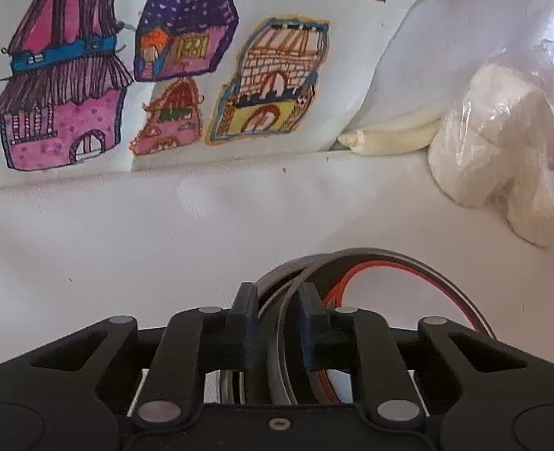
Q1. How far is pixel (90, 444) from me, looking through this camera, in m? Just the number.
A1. 0.050

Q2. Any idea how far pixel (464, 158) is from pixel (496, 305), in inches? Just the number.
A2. 5.6

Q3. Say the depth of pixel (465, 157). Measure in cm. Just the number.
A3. 35.5

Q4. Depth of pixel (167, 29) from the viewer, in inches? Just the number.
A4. 7.5

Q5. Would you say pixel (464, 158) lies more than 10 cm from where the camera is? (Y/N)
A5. Y

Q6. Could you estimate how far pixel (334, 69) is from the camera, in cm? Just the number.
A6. 29.0

